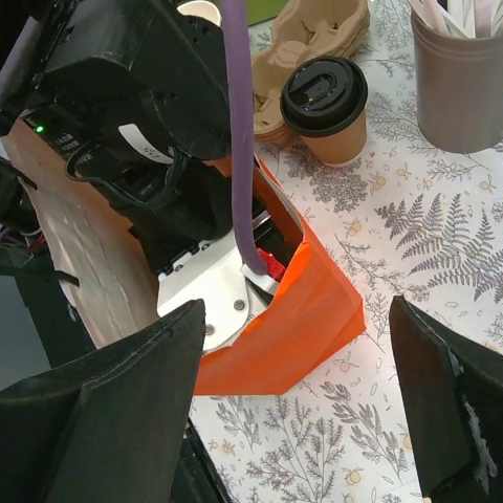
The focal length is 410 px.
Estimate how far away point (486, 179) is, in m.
0.429
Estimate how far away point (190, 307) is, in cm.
13.4
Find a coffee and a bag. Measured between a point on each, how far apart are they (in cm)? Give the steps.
Coffee: pixel (325, 94), depth ≈ 39.5 cm
Bag: pixel (266, 361), depth ≈ 27.9 cm
Gap across the image ≈ 23.1 cm
Depth gap = 39.5 − 27.9 = 11.6 cm
Distance = √(gap across the image² + depth gap²) = √(23.1² + 11.6²) = 25.8 cm
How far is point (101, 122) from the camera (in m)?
0.180
